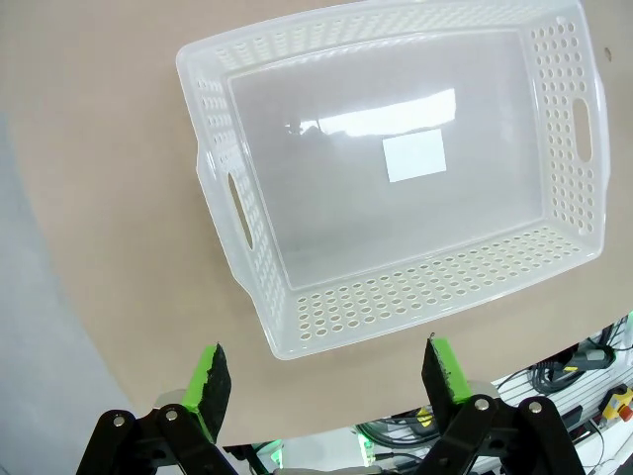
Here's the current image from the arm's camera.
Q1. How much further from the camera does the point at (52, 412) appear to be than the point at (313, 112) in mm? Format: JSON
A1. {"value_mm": 1164}

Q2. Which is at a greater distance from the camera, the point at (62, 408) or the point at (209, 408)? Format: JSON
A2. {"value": "point at (62, 408)"}

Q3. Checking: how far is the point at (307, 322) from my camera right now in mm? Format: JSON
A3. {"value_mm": 270}

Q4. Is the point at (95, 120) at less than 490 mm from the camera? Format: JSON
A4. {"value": true}

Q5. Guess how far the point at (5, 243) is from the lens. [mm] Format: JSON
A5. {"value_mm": 812}

